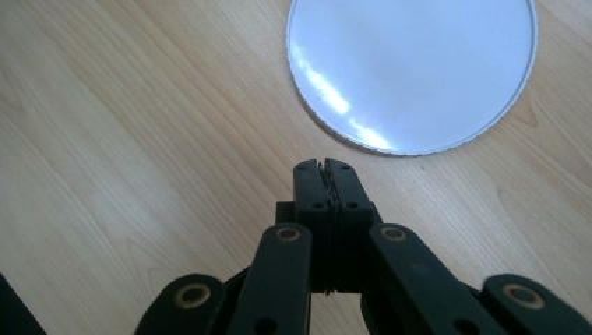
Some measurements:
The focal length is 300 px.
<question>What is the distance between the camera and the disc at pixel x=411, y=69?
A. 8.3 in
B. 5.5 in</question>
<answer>A</answer>
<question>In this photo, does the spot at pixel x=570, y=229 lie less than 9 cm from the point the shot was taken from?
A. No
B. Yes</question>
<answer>A</answer>
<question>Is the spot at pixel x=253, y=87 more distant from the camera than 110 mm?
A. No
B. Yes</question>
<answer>B</answer>
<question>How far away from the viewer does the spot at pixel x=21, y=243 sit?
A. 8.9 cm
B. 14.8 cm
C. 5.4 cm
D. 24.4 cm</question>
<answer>D</answer>
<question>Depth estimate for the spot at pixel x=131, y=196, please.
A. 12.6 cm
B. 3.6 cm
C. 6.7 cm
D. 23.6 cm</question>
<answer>D</answer>
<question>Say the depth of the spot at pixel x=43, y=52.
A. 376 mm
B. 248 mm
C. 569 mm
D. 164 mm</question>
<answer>B</answer>
